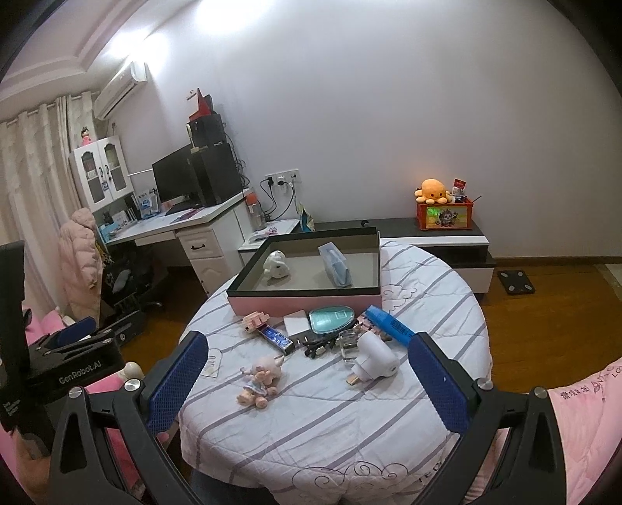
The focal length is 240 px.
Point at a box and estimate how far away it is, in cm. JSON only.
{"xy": [361, 249], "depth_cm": 56.6}
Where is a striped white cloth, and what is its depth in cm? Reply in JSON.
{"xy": [327, 441], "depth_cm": 22.0}
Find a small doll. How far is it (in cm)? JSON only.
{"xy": [262, 377], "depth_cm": 28.6}
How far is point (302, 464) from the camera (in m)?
0.20
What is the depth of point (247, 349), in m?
0.38
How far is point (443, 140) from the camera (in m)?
1.11
